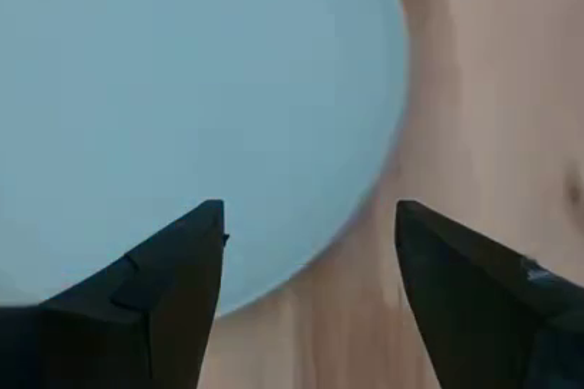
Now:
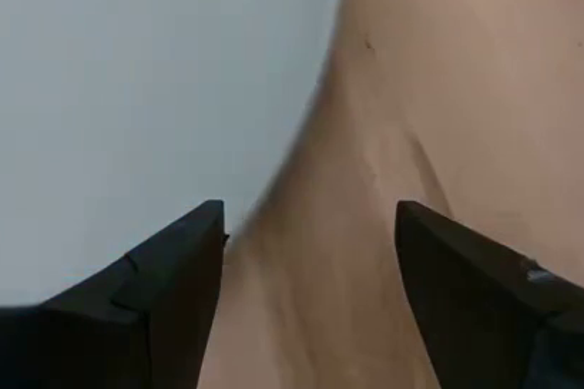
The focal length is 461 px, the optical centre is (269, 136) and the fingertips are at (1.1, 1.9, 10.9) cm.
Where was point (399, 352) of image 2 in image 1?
[394, 386]
